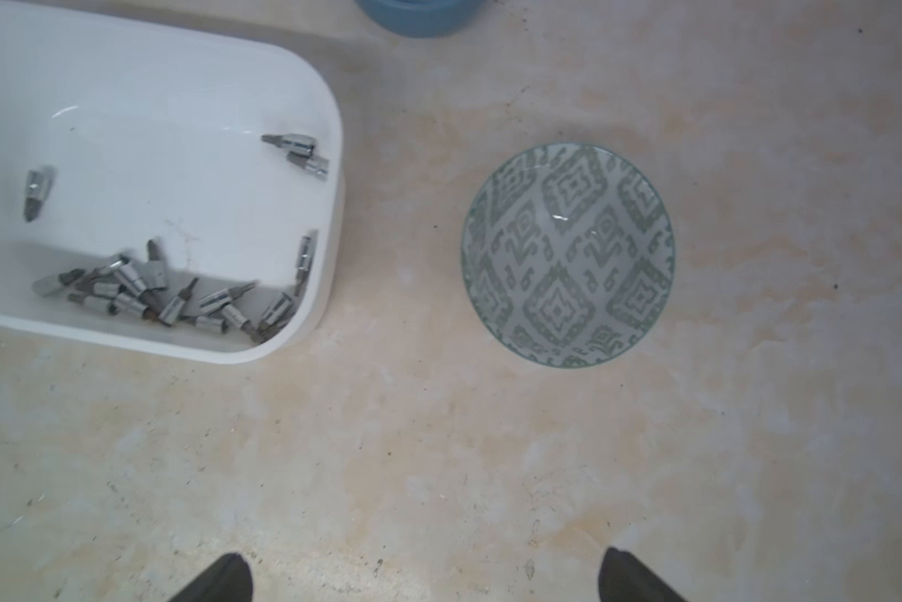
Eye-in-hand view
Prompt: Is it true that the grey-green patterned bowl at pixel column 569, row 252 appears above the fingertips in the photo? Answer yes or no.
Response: Yes

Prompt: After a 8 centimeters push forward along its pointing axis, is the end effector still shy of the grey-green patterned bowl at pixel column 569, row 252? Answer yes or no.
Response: Yes

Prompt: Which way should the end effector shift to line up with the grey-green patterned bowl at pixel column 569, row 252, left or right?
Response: right

